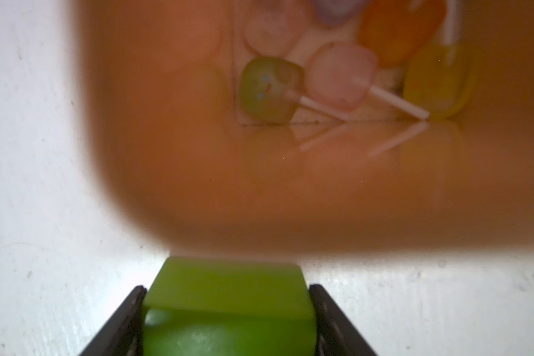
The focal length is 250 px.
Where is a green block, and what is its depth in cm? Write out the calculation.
Pixel: (230, 317)
Edges: (144, 318), (315, 318)
Span in the image = 315 − 144 = 171 px
Actual span ≈ 5.3 cm
Distance from the camera = focal length × actual span ÷ span in the image = 250 × 5.3 ÷ 171 = 7.7 cm
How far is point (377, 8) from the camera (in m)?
0.08
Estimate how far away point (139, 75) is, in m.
0.10
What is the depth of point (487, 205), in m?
0.10
